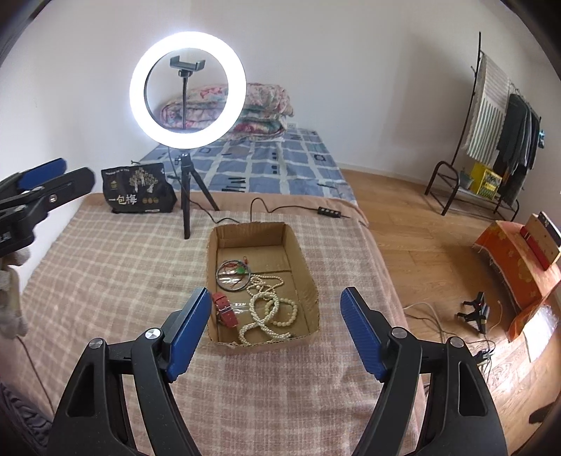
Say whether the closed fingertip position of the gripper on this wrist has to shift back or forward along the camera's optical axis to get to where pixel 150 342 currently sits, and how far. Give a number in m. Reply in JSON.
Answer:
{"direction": "back", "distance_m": 0.065}

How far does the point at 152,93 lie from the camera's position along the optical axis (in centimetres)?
85.3

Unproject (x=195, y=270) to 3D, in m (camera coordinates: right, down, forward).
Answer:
(-0.170, 0.078, 0.424)

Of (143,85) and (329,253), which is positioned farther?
(329,253)

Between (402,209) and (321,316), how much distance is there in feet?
4.314

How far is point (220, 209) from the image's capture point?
1.949 ft

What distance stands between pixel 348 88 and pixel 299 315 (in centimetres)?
159.8

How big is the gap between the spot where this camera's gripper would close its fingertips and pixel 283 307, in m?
0.263

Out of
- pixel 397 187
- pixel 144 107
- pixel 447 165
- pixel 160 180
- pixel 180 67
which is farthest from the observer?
pixel 397 187

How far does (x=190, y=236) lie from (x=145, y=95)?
35.5 centimetres

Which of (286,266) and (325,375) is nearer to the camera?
(325,375)

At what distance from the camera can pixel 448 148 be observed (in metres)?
1.466

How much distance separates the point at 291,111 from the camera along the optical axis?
102.9 centimetres

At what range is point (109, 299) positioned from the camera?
0.335 meters

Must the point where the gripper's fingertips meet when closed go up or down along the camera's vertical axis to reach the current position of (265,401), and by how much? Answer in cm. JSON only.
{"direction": "down", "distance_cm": 21.2}

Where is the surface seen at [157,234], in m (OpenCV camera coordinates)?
(-0.307, 0.004, 0.495)

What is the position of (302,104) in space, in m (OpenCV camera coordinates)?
(0.188, -0.946, 1.385)

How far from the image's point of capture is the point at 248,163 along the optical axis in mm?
894

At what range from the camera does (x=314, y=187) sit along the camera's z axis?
2.537ft

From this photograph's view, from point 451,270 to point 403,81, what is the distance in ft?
4.660

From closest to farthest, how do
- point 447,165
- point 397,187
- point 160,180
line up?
point 160,180 < point 447,165 < point 397,187

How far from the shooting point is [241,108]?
1.167 ft

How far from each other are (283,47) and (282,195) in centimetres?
123.8

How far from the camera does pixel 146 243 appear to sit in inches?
18.31

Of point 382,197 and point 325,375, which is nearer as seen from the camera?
point 325,375

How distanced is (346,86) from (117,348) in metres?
1.748

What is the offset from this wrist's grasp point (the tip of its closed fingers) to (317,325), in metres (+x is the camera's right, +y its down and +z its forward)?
(0.060, 0.103, 0.171)
